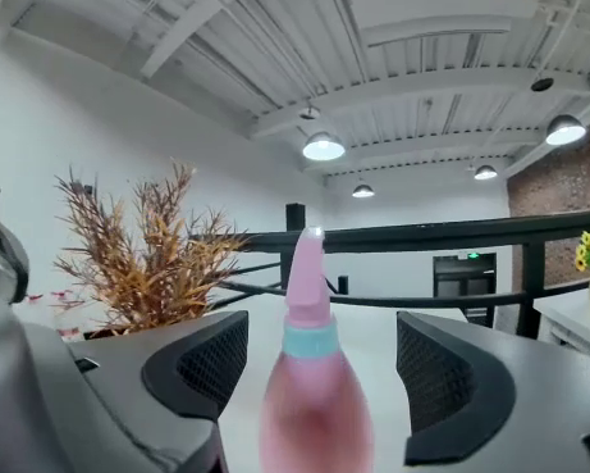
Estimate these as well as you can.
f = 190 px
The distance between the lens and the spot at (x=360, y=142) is 12 ft.
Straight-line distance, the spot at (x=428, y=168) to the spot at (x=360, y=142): 8 ft.
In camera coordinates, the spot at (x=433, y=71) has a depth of 5 ft.
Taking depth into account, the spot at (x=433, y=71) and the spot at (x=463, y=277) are 17 ft apart.
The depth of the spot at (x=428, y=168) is 14 ft.
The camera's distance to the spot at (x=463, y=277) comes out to 13 ft.
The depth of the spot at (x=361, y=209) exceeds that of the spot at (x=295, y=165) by 3 ft.
